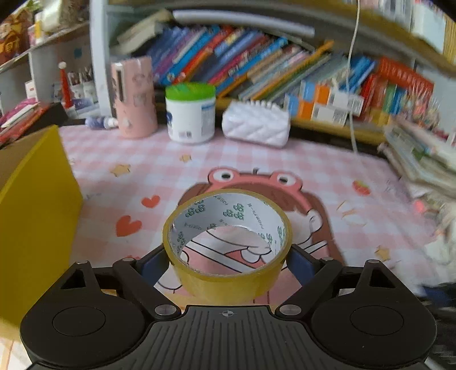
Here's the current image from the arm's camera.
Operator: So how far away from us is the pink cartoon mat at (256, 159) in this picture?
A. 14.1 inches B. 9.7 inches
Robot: A
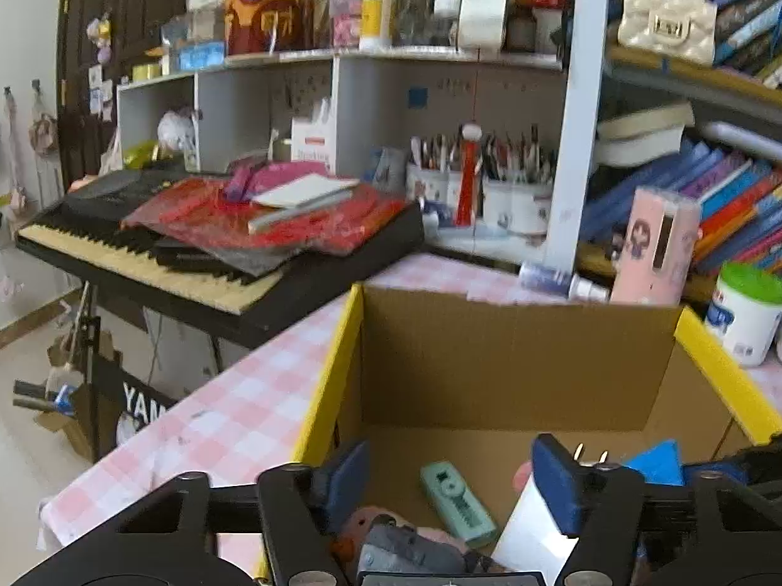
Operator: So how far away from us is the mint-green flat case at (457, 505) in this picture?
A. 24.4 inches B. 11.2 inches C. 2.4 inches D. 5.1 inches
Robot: B
